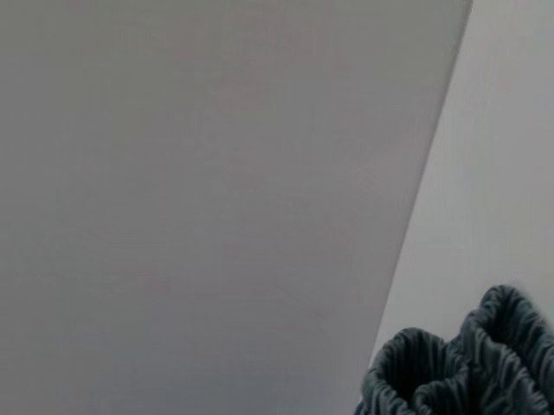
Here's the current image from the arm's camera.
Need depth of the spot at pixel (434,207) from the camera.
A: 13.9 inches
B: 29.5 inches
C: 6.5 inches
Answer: A
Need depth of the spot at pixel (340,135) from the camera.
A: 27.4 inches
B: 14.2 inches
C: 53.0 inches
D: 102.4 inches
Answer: B
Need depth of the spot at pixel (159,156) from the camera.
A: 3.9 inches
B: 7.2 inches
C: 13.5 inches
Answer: C
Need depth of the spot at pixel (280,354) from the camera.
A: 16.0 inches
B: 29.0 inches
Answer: A
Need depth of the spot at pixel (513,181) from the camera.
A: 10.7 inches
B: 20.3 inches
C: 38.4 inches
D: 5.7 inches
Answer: A
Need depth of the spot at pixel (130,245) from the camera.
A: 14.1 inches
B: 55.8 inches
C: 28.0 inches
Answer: A
